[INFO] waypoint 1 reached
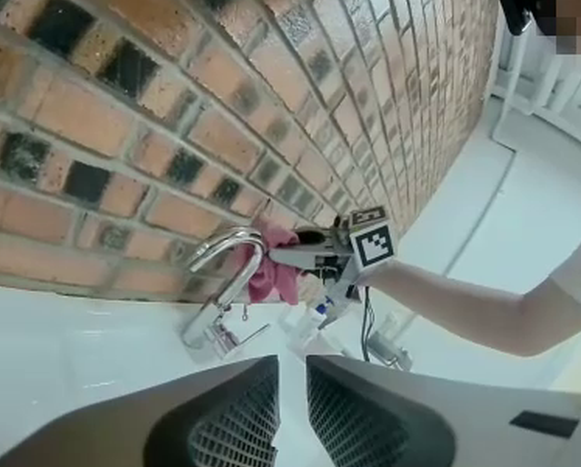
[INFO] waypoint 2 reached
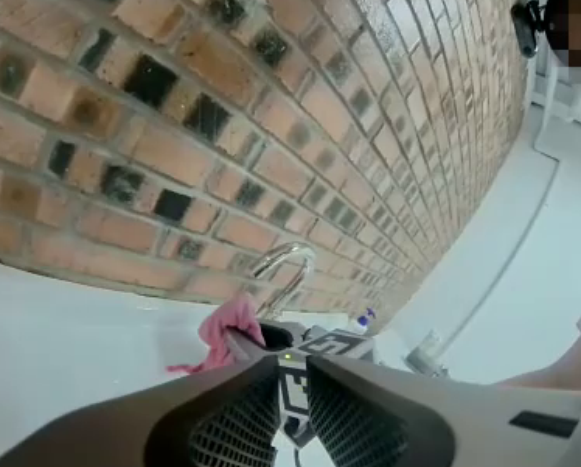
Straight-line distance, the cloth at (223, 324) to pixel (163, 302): 14.0 centimeters.
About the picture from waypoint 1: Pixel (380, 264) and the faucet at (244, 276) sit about 21.3 centimeters from each other.
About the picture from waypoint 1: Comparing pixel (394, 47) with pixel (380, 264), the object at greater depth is pixel (394, 47).
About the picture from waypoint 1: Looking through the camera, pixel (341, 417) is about 7.8 centimeters away.
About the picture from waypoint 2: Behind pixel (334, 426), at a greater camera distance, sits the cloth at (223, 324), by 23.0 centimeters.
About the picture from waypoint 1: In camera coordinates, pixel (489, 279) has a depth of 120.0 centimeters.
